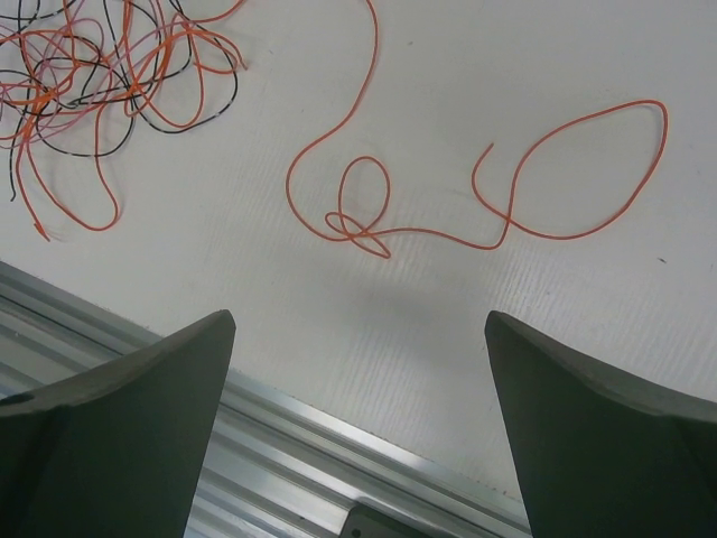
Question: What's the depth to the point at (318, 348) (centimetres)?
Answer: Depth: 30.9 cm.

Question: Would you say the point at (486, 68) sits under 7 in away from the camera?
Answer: no

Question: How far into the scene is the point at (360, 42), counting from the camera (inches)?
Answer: About 11.7 in.

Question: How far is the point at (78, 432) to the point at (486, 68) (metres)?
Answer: Approximately 0.296 m.

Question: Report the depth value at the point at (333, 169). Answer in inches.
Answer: Somewhere near 11.9 in.

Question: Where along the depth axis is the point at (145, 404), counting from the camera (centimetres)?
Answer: About 9.2 cm.

